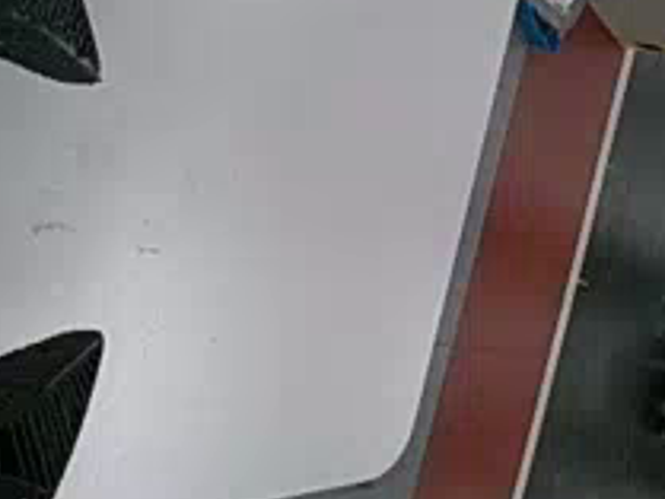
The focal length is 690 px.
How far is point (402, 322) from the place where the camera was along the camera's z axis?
486mm

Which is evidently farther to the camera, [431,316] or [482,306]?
[482,306]

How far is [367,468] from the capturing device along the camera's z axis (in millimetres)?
492

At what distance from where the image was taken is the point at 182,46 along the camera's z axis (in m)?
0.308

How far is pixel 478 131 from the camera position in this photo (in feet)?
1.673

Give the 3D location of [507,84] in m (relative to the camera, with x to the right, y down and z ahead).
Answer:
(0.553, -0.524, 2.137)

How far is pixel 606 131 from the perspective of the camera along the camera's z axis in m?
2.836

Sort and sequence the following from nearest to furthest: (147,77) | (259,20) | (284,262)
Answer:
1. (147,77)
2. (259,20)
3. (284,262)

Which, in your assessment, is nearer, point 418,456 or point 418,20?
point 418,20

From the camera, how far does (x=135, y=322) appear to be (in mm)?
322

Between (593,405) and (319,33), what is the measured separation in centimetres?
341.6

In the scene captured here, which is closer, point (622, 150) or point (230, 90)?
point (230, 90)

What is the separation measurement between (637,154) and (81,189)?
336.0 centimetres

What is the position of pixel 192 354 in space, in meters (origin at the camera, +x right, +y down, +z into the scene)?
(-0.070, 0.052, 0.353)

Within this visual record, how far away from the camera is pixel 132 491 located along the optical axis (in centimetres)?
34.3

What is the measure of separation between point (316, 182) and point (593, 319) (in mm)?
3068

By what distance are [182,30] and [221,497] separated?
24.9cm

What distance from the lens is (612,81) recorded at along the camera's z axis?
9.151 ft

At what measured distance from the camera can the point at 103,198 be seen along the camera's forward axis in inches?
11.66

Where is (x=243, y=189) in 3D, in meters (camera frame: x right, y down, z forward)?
(-0.045, -0.031, 0.354)

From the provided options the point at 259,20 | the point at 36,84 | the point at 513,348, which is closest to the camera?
the point at 36,84

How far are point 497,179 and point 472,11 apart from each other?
1798 mm

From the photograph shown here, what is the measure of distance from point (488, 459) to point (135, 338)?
2.472 metres
